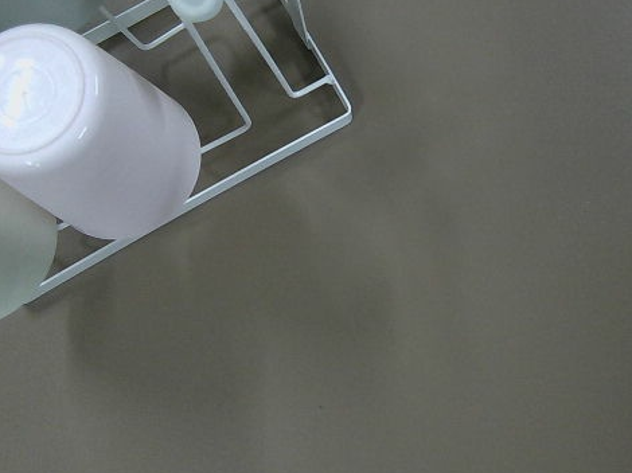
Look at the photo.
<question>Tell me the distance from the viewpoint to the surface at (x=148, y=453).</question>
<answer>~35.3 cm</answer>
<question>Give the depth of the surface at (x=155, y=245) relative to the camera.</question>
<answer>~37.3 cm</answer>
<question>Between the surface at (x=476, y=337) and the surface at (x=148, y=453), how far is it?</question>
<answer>~19.2 cm</answer>
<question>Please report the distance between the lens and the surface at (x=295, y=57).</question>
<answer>~38.6 cm</answer>
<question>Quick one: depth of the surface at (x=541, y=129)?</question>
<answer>~36.6 cm</answer>
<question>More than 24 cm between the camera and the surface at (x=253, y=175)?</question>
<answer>yes</answer>
